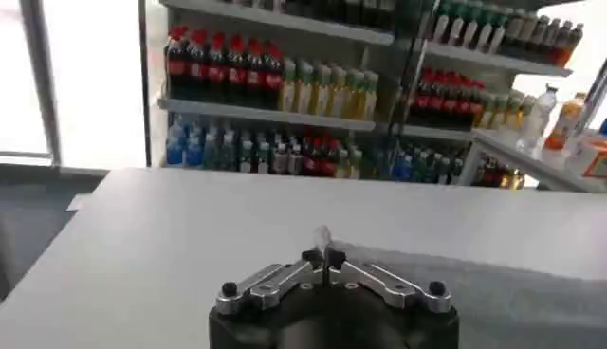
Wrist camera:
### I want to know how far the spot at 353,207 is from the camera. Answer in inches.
Around 20.4 inches.

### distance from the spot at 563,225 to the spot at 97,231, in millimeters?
Approximately 767 millimeters.

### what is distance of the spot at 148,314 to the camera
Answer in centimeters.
Maybe 27.7 centimeters.

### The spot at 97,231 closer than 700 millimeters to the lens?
yes

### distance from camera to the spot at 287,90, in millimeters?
1260 millimeters or so.

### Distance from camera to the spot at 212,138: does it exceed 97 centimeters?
yes

